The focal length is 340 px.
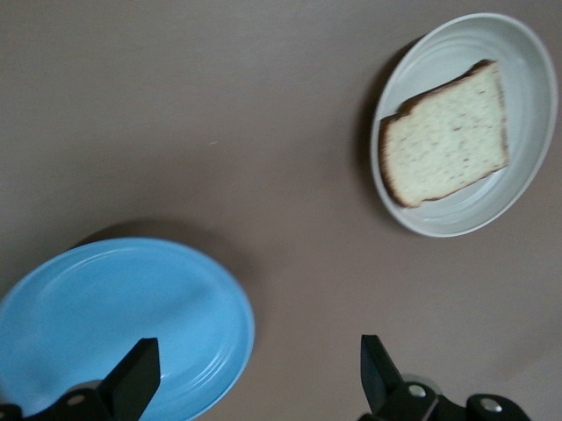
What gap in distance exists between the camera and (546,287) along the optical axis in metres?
0.451

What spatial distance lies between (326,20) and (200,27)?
10.0 centimetres

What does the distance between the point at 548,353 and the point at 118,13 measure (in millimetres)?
665

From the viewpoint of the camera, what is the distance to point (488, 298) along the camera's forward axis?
0.426 metres

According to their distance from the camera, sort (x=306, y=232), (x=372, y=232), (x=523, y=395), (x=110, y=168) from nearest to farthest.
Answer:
(x=110, y=168)
(x=306, y=232)
(x=372, y=232)
(x=523, y=395)

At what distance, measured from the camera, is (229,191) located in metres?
0.294

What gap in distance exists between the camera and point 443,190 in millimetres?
330

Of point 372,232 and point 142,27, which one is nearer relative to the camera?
point 142,27

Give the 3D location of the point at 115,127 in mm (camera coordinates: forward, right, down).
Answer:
(255, -127, -65)

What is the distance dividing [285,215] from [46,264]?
19.2cm

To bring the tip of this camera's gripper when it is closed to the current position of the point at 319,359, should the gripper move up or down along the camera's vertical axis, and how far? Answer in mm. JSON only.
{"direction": "down", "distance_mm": 100}

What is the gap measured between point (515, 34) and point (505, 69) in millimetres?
31

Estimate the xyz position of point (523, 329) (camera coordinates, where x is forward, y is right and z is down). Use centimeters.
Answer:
(46.4, 33.1, 15.9)

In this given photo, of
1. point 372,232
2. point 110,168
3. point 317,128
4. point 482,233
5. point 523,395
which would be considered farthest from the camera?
point 523,395

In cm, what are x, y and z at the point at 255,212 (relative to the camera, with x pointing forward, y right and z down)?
(30.6, -2.6, -0.1)

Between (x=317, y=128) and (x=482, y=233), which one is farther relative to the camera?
(x=482, y=233)

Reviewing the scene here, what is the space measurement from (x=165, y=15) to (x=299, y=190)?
172mm

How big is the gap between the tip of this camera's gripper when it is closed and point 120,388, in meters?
0.067

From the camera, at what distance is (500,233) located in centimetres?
39.8

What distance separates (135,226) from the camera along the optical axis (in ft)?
0.921

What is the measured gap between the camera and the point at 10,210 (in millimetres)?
252

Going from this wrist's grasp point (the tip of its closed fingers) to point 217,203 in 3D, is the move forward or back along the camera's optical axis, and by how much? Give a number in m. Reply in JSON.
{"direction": "forward", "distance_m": 0.130}

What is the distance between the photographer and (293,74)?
0.917 feet

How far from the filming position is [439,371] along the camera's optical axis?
0.442 m

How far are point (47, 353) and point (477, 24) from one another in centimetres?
45.9

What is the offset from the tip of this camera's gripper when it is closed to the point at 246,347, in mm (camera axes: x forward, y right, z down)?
(158, -25, 65)

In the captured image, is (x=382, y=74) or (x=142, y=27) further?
(x=382, y=74)
